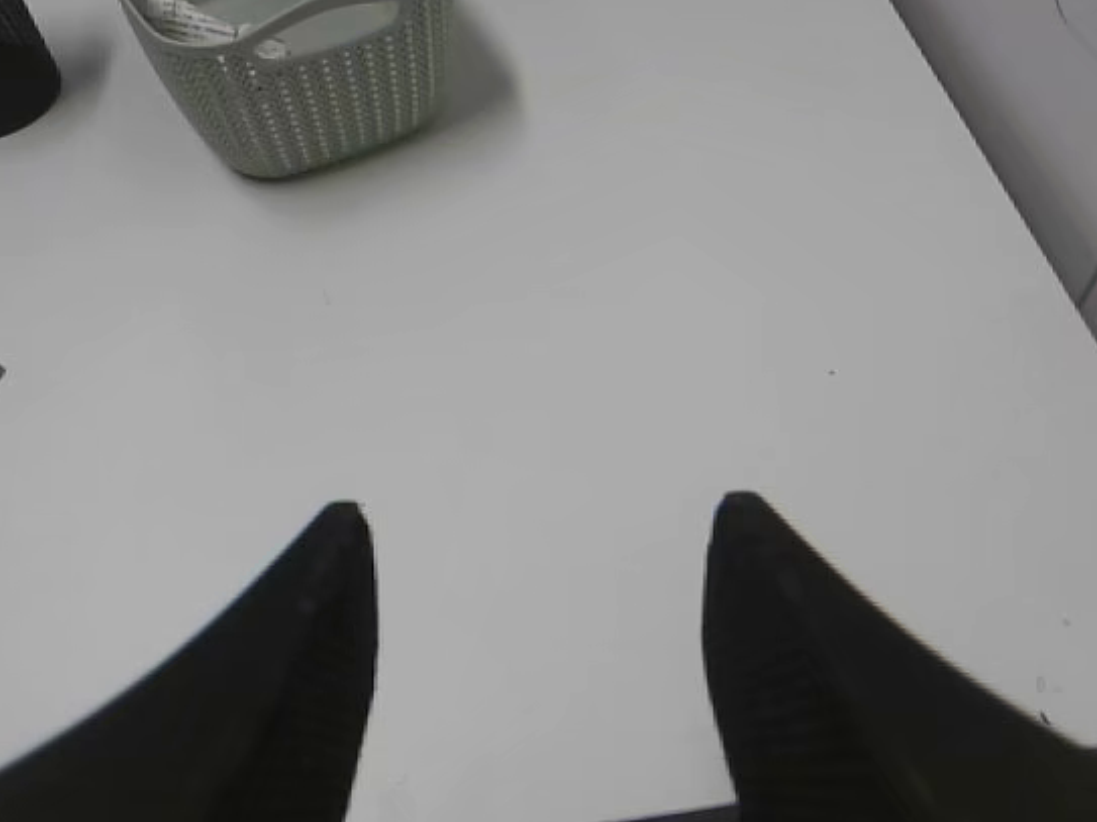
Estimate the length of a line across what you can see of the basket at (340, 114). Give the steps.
Real size: about 13.6 cm
Opposite edges: (144, 47), (447, 47)
Apparent size = 447 - 144 = 303 px
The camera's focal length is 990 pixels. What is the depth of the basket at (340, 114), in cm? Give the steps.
Distance from the camera = focal length * real size / apparent size = 990 * 13.6 / 303 = 44.4 cm
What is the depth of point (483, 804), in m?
0.318
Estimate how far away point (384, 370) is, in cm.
42.3
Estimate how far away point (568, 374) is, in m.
0.417
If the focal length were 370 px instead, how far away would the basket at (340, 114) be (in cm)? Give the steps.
Distance from the camera = focal length * real size / apparent size = 370 * 13.6 / 303 = 16.6 cm
